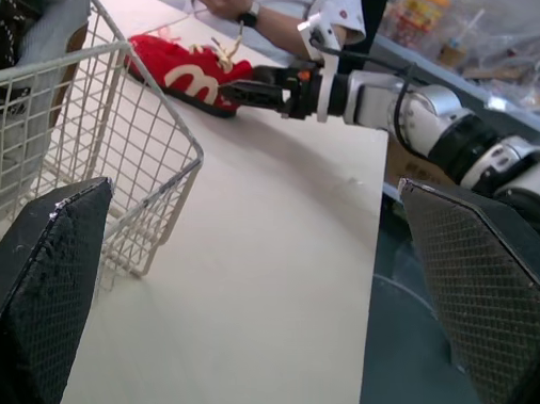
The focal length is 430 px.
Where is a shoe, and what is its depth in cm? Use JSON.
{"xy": [191, 76], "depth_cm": 48.4}
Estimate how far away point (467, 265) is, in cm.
7.5
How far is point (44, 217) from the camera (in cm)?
7.2
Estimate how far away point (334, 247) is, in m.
0.394
